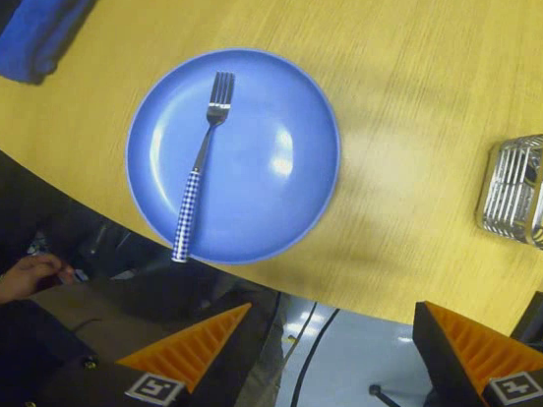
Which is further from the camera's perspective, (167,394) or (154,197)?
(154,197)

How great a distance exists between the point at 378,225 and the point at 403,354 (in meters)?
1.10

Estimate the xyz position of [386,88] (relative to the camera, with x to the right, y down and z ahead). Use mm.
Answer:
(103, -124, 270)

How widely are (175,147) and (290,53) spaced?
15.3 cm

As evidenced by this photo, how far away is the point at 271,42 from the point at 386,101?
0.441ft

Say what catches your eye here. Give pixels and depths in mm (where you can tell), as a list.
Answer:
- fork (200, 164): 290 mm
- cloth (44, 22)
- table (434, 76): 258 mm
- holder (541, 188): 172 mm
- plate (286, 154): 287 mm

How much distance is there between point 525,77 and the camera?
0.24 m

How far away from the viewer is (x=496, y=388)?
5.9cm

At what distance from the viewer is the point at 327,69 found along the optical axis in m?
0.28

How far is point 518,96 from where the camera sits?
242 mm

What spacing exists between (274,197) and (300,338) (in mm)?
1059

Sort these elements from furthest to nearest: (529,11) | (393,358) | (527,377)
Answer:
(393,358) → (529,11) → (527,377)

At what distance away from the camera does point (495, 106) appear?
0.25 meters

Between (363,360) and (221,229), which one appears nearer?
(221,229)

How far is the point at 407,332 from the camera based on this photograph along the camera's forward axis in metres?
1.06

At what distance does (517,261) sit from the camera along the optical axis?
26.4cm

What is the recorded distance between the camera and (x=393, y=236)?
11.27 inches

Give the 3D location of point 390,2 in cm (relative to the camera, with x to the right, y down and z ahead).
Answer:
(11.0, -24.1, 25.7)
